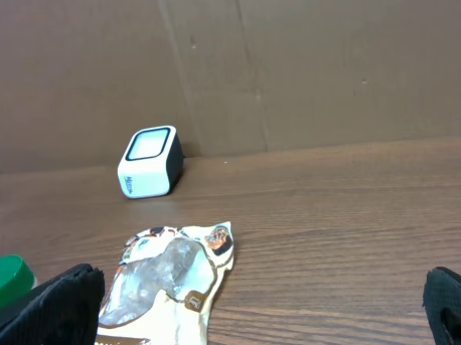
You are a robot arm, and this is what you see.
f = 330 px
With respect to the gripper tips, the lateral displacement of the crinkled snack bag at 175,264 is 4 inches left.
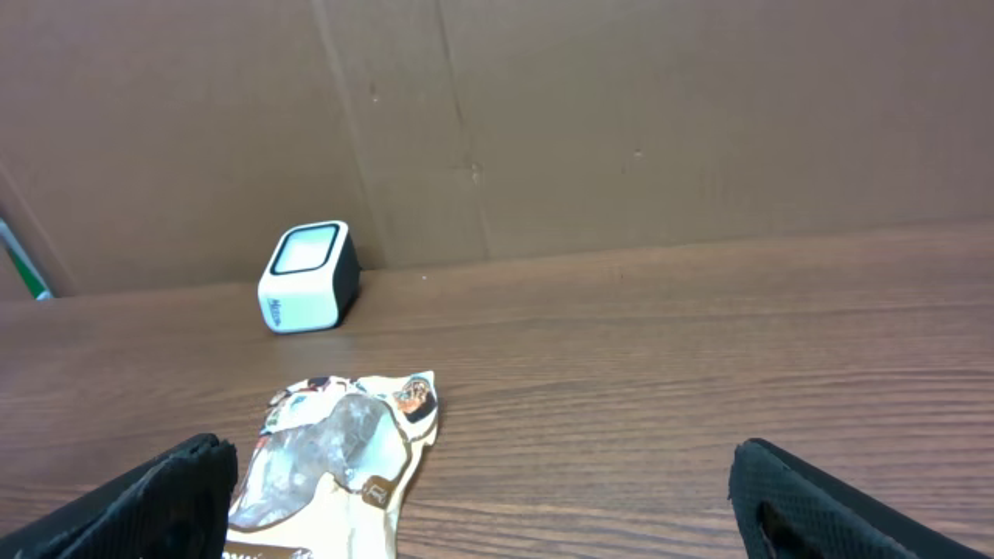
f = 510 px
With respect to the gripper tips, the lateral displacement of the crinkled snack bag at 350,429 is 4 inches left.
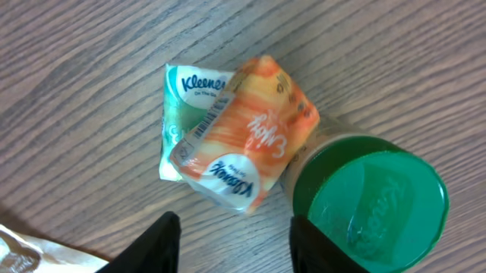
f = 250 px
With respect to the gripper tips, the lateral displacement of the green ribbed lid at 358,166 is 2 inches right.
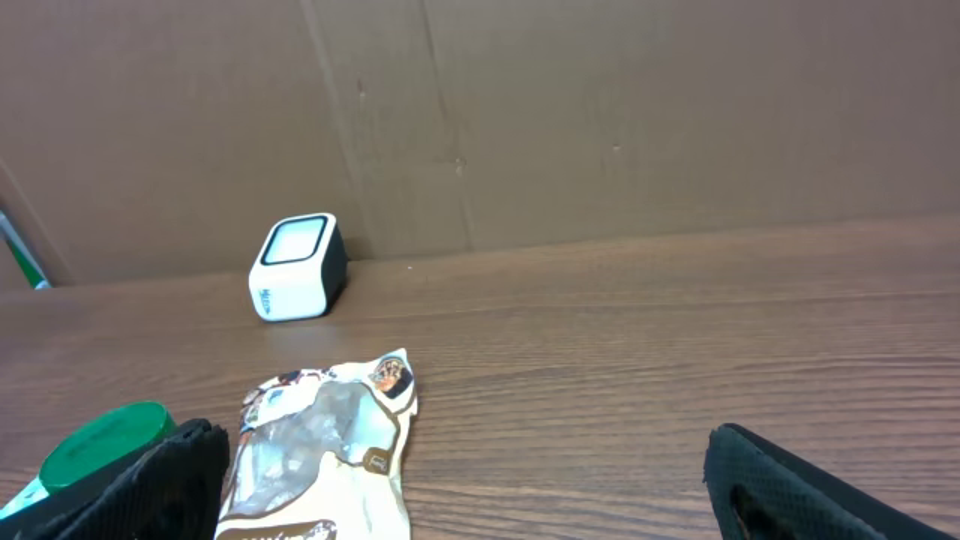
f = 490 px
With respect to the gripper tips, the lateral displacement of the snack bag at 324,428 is 4 inches left.
